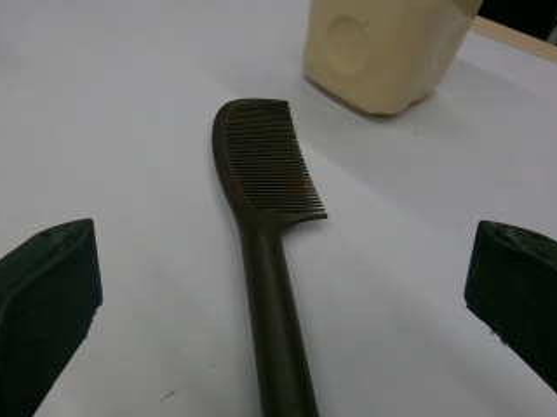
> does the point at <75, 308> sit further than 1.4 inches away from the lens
Yes
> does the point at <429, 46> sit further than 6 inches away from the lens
Yes
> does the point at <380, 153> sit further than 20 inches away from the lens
No
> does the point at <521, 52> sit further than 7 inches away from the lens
Yes
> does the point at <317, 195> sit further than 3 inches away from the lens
Yes
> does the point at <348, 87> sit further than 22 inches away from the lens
No
